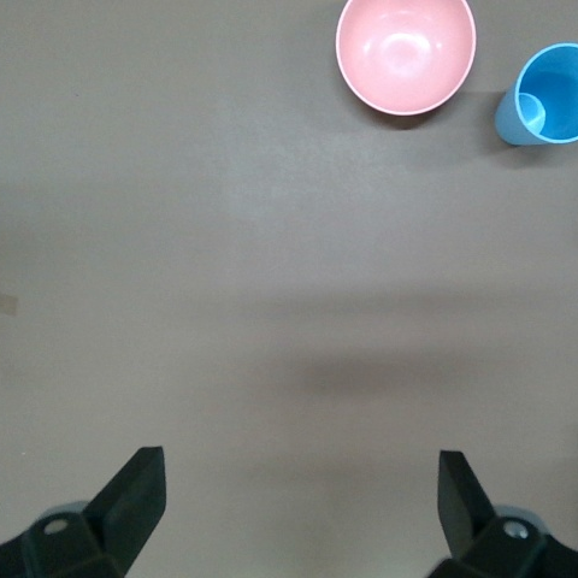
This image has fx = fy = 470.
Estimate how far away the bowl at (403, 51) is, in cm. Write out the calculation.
Actual size ≈ 13.3 cm
Edge pixels: (337, 57), (472, 57)
Apparent size = 472 - 337 = 135 px
Distance from the camera = focal length * actual size / apparent size = 470 * 13.3 / 135 = 46.3 cm
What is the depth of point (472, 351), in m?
0.550
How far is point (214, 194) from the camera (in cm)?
53.0
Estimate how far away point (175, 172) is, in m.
0.527
